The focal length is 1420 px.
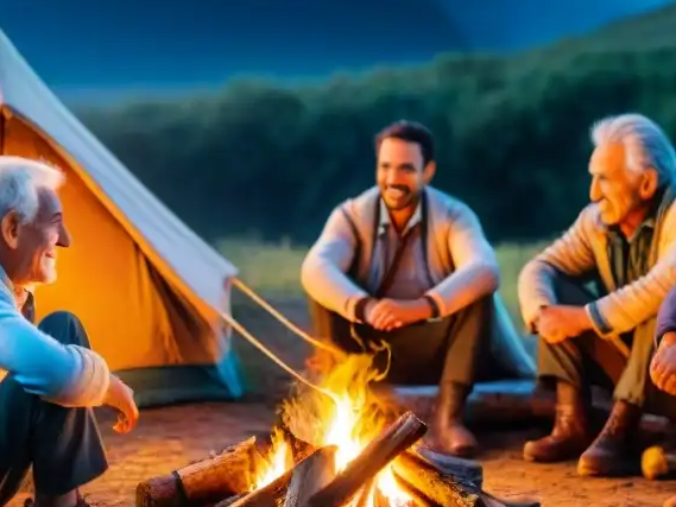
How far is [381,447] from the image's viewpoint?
386 centimetres

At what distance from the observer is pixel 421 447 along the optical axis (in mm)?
4243

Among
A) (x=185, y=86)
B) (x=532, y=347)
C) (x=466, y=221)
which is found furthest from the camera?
(x=185, y=86)

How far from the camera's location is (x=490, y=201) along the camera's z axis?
1365 centimetres

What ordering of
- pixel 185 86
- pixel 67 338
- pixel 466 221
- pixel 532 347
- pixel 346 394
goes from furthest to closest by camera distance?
pixel 185 86
pixel 532 347
pixel 466 221
pixel 346 394
pixel 67 338

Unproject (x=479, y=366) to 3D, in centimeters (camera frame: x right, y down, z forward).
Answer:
(55, 44, 551)

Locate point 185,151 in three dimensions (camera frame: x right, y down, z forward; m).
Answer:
(-1.46, -0.98, 13.66)

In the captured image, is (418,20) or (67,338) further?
(418,20)

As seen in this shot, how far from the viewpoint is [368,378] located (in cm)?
563

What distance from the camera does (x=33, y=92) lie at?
605 cm

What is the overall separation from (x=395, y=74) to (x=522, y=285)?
895 cm

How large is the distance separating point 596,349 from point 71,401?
7.62ft

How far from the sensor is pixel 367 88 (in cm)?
1400

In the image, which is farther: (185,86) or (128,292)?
(185,86)

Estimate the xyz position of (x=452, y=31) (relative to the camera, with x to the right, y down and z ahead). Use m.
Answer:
(1.14, -2.21, 14.02)

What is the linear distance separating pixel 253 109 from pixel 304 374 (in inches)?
285

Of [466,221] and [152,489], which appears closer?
[152,489]

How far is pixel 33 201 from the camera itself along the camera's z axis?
375 cm

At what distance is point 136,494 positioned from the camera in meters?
4.45

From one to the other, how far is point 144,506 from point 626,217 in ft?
6.87

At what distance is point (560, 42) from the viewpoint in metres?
14.0

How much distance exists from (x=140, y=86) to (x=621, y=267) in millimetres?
8431

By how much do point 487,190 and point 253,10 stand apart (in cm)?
285
